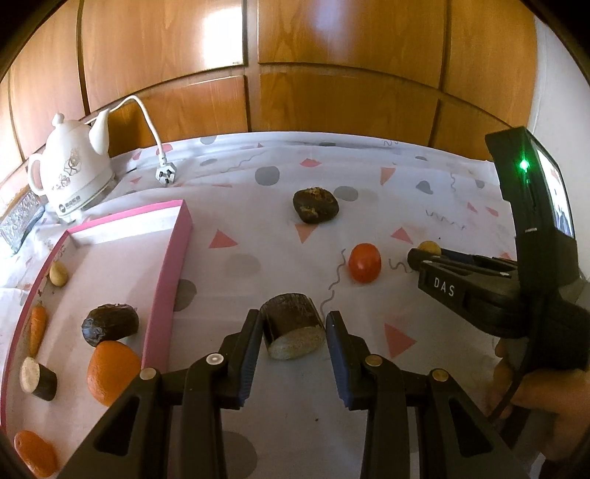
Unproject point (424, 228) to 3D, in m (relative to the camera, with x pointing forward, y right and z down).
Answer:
(0.226, 0.150, -0.032)

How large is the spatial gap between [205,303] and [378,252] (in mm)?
134

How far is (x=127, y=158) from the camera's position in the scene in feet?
1.10

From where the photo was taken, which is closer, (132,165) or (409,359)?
(409,359)

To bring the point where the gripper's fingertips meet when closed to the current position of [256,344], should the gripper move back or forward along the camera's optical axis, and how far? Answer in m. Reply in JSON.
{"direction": "back", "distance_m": 0.031}

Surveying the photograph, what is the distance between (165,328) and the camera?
12.3 centimetres

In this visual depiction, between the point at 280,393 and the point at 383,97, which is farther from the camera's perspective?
the point at 383,97

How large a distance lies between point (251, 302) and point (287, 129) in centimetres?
35.0

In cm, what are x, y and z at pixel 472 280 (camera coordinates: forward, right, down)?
(8.5, 8.9, 1.2)

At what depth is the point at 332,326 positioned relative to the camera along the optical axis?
0.10 m

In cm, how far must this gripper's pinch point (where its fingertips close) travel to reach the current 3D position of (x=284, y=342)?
2.1

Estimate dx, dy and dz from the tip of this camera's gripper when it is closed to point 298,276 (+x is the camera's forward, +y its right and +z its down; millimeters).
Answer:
(43, 5, -19)

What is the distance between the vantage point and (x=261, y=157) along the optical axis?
0.33 metres

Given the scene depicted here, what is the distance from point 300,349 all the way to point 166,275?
0.328 ft

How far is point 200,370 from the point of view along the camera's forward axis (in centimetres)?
7.0

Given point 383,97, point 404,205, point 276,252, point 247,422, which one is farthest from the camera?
point 383,97

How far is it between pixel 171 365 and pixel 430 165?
47.4 cm

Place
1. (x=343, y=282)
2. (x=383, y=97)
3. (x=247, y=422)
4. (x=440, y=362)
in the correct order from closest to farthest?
(x=247, y=422) < (x=440, y=362) < (x=343, y=282) < (x=383, y=97)

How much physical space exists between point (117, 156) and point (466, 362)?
0.62m

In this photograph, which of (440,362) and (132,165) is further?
(132,165)

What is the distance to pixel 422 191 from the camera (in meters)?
0.28

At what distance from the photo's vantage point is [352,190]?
26.7cm

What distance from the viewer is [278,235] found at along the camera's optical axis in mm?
207

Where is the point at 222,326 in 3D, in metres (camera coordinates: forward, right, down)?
(0.140, -0.046, 0.046)

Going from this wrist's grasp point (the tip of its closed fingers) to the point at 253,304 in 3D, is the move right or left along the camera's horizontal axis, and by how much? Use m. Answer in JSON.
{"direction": "left", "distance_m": 0.027}

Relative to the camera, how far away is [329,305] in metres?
0.16

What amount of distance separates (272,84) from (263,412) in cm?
44.1
